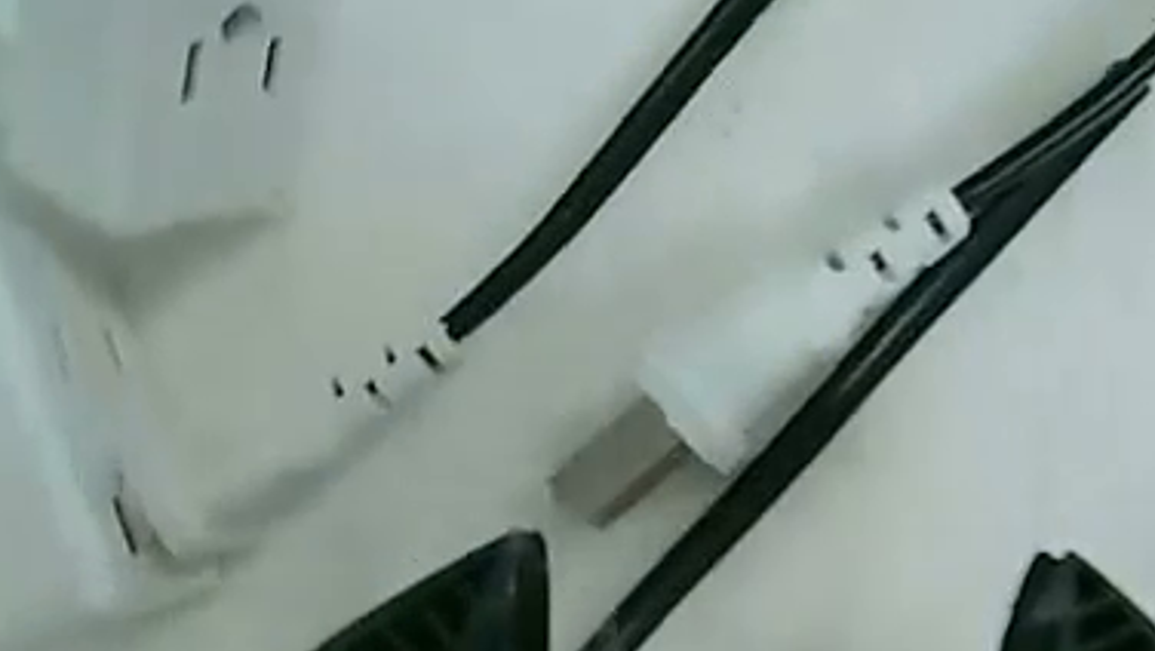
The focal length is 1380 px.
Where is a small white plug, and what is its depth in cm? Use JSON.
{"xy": [726, 376], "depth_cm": 16.1}
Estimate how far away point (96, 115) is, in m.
0.150
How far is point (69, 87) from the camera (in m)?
0.152
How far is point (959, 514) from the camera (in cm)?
15.6
